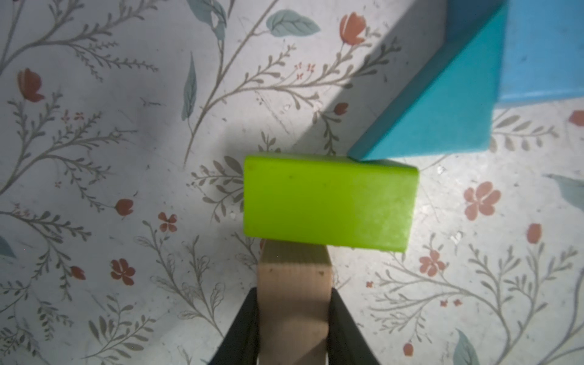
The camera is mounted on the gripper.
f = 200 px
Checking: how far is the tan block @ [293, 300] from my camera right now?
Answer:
0.077 m
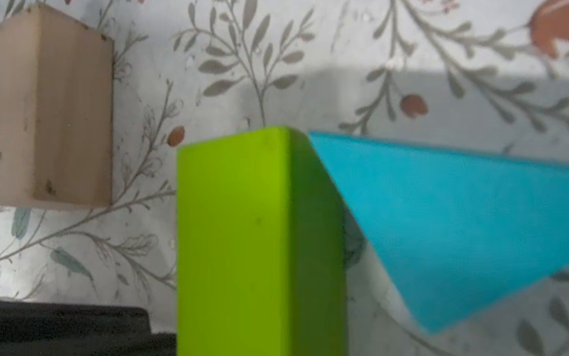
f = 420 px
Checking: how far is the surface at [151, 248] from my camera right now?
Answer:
0.139 m
